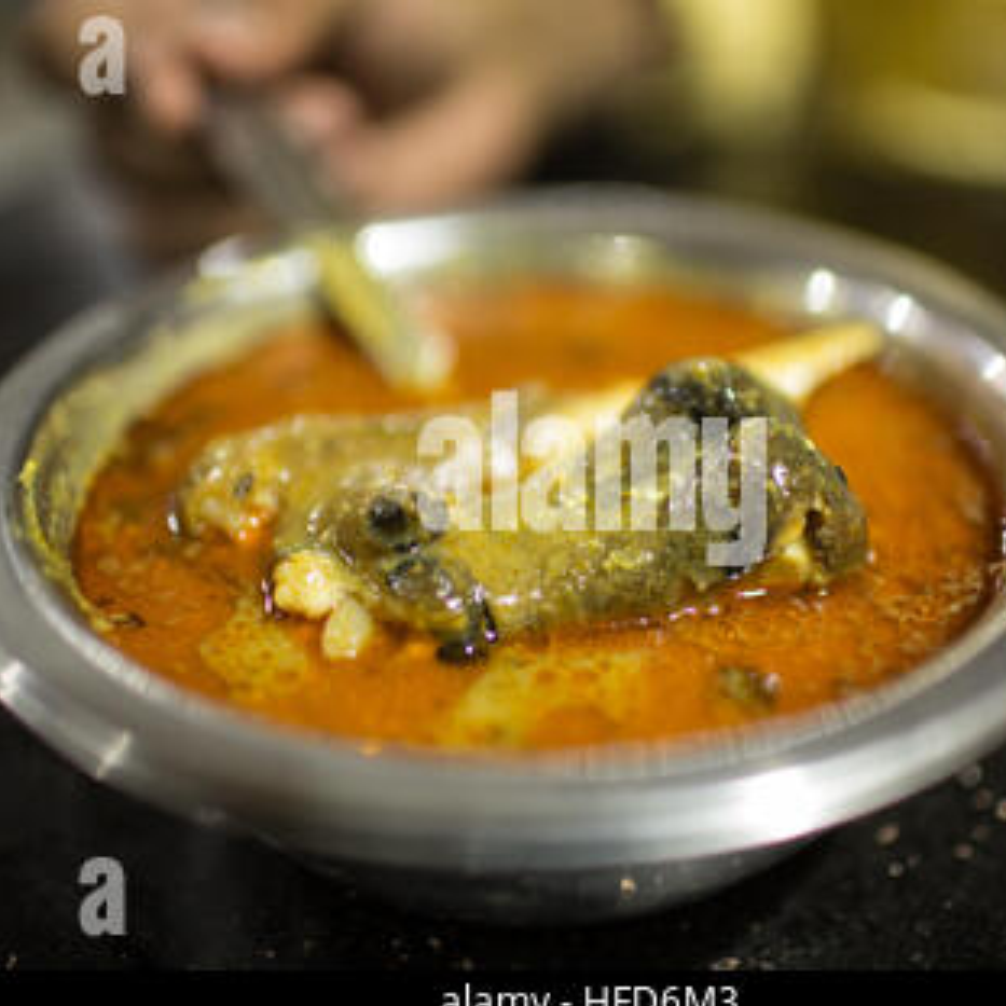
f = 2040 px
Tell me the distance from the viewpoint to the spoon.
A: 0.14 metres
B: 0.38 metres
C: 0.64 metres
D: 0.23 metres
Answer: B
Of the two, pixel (600, 503) and pixel (907, 192), which is closest to the camera?
A: pixel (600, 503)
B: pixel (907, 192)
Answer: A
What depth does the camera see the piece of meat at (570, 551) at?
A: 0.29 metres
B: 0.56 metres
Answer: A
Camera distance of pixel (477, 131)?
A: 0.95 metres
B: 0.25 metres
C: 1.85 metres
D: 0.49 metres
Answer: D
If I'm looking through this camera, how far away is pixel (784, 684)?
A: 0.04 metres
B: 0.28 metres
C: 0.15 metres
D: 0.08 metres
Answer: B
